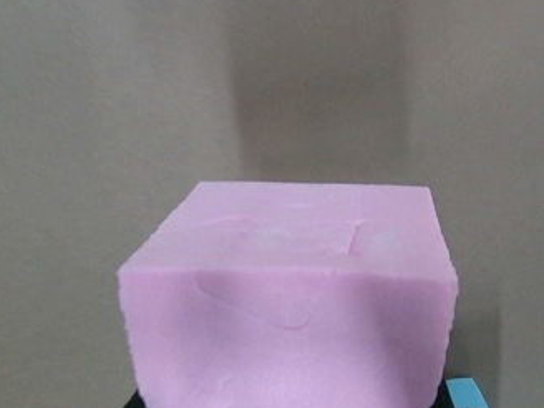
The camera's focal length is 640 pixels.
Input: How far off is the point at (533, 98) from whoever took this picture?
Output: roughly 238 millimetres
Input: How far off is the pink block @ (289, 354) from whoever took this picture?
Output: roughly 118 millimetres
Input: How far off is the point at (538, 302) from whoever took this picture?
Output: roughly 268 millimetres
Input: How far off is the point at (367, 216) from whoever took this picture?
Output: roughly 137 millimetres
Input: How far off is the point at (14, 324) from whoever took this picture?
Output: roughly 263 millimetres
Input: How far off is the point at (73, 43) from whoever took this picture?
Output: roughly 228 millimetres
